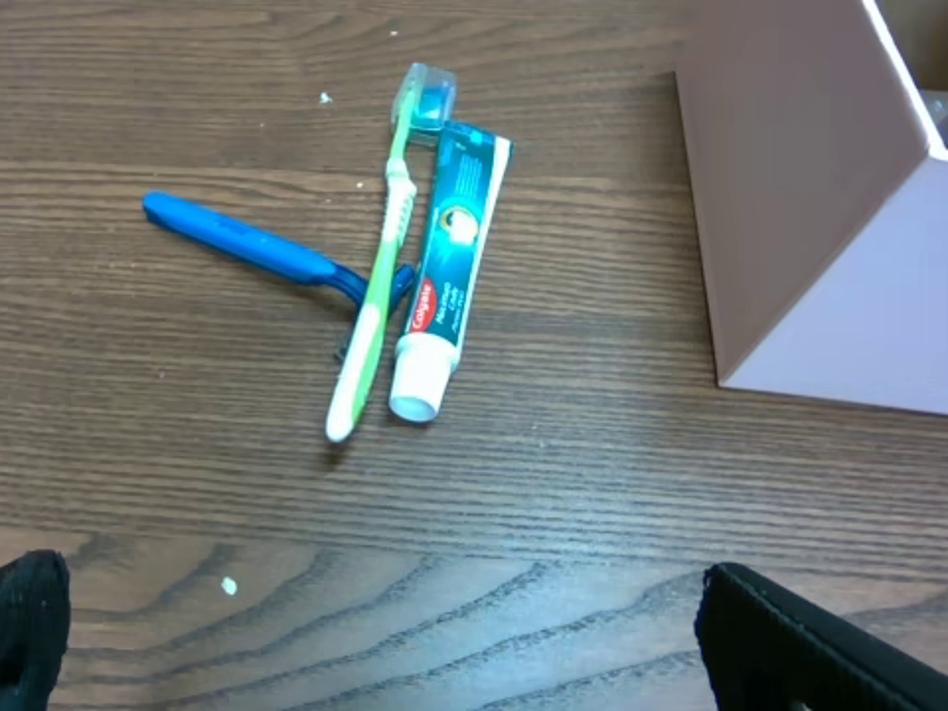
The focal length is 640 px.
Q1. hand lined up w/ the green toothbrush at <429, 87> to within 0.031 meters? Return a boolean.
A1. false

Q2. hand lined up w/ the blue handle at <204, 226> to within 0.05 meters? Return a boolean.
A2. false

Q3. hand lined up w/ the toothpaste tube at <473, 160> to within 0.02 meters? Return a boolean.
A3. false

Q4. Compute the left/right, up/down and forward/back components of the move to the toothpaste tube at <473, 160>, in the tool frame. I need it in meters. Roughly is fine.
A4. right by 0.03, up by 0.03 and forward by 0.20

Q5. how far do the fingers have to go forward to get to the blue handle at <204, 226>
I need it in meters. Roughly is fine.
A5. 0.17

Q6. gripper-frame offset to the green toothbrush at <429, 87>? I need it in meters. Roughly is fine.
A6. right by 0.02, up by 0.05 and forward by 0.24

